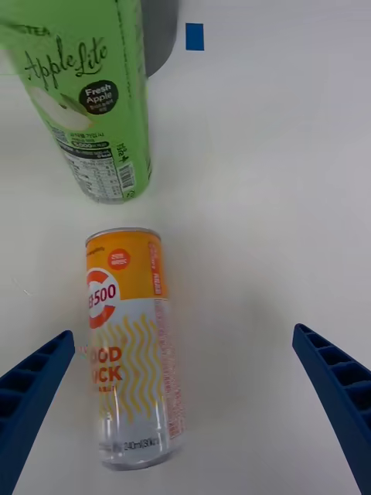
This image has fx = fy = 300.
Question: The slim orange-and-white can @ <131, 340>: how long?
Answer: 0.132 metres.

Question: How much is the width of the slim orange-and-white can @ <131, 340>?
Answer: Around 0.049 metres across.

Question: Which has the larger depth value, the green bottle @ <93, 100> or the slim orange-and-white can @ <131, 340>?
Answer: the slim orange-and-white can

